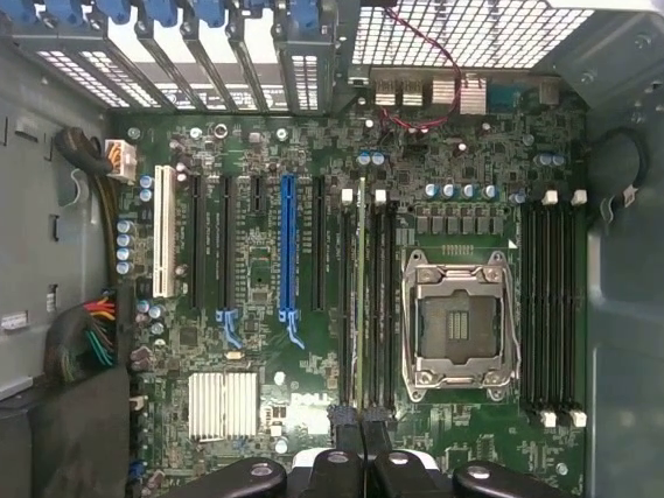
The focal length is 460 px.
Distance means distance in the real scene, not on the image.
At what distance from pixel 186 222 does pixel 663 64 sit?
0.281 m

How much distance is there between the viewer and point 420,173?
318mm

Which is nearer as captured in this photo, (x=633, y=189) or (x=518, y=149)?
(x=633, y=189)

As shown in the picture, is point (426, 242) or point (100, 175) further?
point (426, 242)

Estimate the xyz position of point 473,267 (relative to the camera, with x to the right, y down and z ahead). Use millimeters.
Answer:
(97, 13, 314)

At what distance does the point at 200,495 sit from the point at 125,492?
0.886 feet

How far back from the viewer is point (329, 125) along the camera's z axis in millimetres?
317

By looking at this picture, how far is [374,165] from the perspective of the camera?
0.312 m

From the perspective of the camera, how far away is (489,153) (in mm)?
320

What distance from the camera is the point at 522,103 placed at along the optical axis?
31.8 centimetres

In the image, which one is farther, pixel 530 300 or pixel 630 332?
pixel 530 300

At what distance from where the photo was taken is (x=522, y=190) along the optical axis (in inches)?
12.56

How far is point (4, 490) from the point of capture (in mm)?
185

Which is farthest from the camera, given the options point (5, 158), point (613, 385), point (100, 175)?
point (613, 385)

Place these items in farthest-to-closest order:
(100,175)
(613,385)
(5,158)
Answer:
(613,385)
(100,175)
(5,158)

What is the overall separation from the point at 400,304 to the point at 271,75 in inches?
6.62

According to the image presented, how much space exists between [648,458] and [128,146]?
14.51 inches

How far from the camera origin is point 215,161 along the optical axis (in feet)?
1.033

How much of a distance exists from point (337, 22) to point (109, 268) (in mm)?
216

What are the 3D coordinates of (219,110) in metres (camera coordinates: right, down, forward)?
(-0.075, -0.093, 0.307)

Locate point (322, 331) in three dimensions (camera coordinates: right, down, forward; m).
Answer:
(-0.006, 0.056, 0.314)

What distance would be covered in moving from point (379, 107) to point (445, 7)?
10.0cm

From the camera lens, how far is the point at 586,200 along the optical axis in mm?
301
